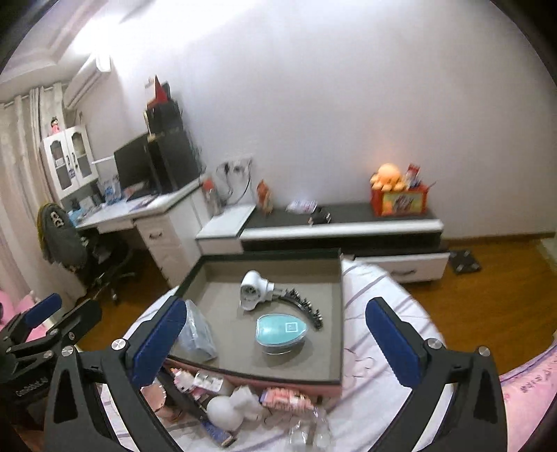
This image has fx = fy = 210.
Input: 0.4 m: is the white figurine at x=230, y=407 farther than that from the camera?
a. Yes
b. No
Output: b.
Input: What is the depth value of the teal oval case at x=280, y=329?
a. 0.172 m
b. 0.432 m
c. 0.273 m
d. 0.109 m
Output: c.
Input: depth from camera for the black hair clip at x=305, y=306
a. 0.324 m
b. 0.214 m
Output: a.
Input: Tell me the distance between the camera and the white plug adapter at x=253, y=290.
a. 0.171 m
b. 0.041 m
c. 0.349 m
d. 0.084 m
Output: c.
